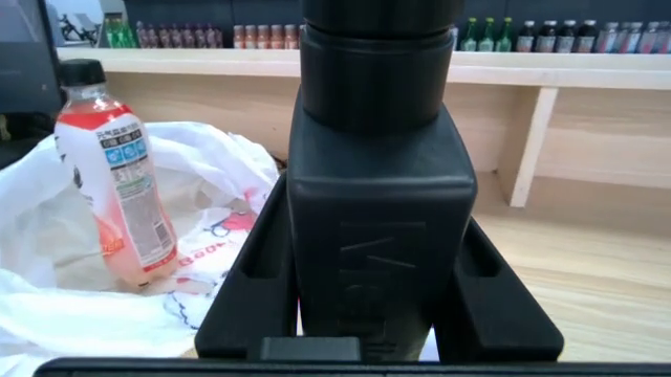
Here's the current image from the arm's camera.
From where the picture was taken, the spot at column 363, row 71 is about 6.2 cm away.
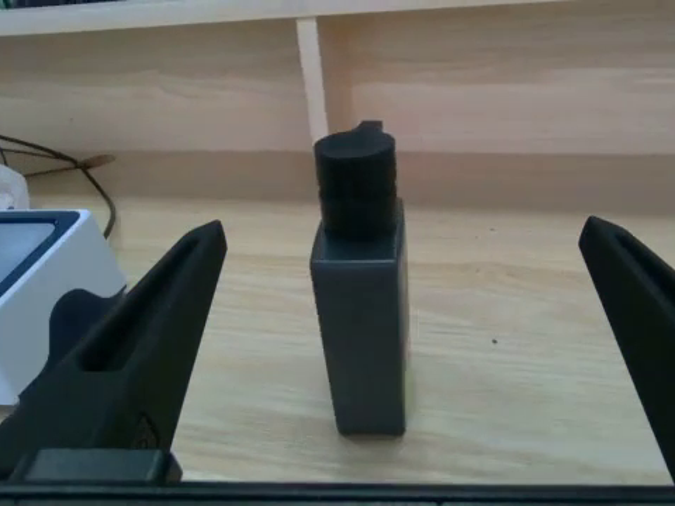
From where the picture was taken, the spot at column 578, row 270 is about 29.4 cm away.
